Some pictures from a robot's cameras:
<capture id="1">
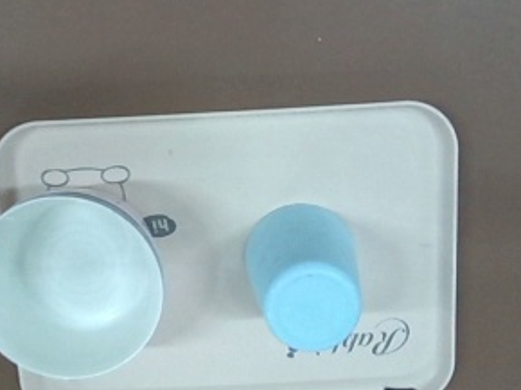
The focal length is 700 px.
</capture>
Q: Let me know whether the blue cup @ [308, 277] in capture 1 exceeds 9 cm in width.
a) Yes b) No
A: b
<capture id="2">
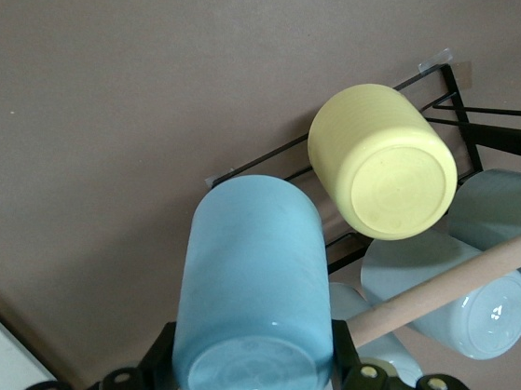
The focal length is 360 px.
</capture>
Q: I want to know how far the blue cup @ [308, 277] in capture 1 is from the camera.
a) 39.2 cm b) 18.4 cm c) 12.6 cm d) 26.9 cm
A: a
